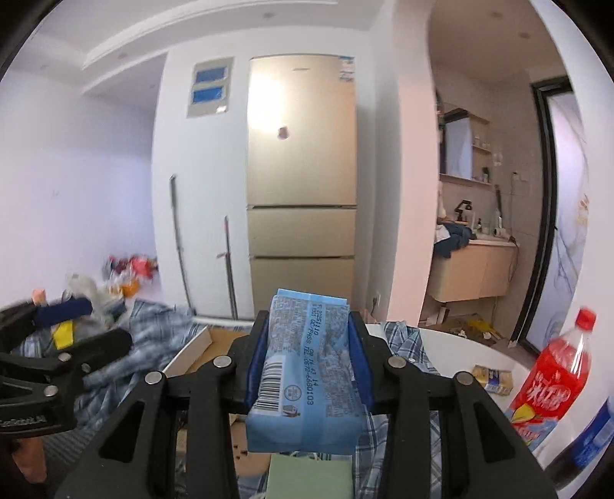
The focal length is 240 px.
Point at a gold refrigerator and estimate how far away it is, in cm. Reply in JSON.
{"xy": [301, 104], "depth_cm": 95.6}
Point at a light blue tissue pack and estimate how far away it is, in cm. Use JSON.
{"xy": [307, 408], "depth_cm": 7.0}
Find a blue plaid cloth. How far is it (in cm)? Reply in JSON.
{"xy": [403, 340], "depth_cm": 43.5}
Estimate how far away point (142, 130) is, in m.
2.484
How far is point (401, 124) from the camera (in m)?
1.045
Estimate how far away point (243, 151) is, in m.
1.482
